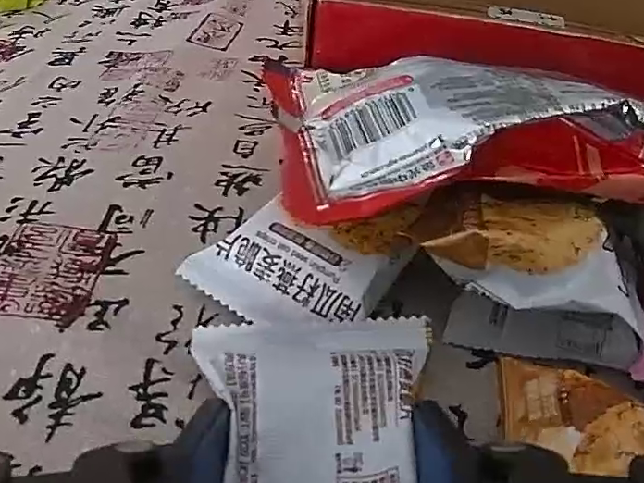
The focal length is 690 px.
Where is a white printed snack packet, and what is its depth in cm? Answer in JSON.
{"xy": [279, 268], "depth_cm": 20.0}
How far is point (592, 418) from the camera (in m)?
0.15
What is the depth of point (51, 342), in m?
0.19
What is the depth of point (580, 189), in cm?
18.9
